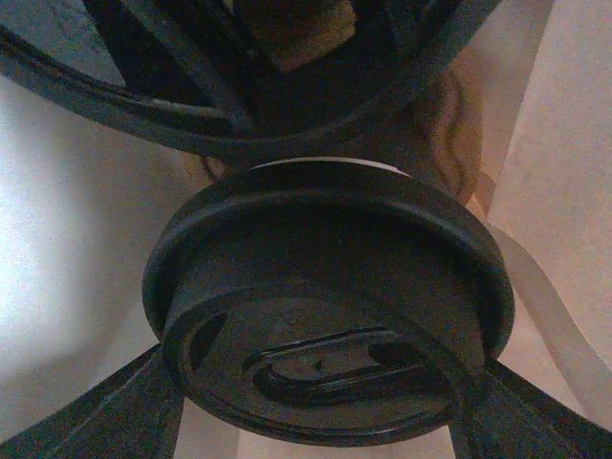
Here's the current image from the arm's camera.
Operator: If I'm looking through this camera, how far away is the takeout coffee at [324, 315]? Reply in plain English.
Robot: Estimated at 3.1 inches.
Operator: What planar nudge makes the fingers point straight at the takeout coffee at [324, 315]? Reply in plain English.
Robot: The offset is 0.1 inches to the right and 0.8 inches up.
